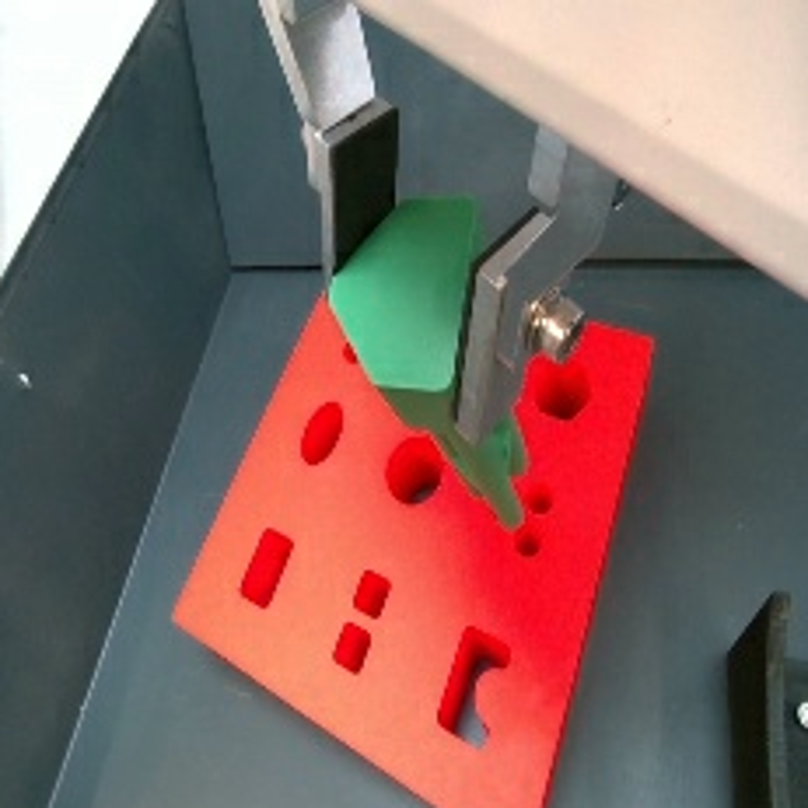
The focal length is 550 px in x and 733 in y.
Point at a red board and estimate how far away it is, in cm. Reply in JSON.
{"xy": [344, 568], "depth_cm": 32.3}
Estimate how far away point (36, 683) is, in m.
0.370
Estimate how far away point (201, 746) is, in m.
0.358
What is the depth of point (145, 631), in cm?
40.4
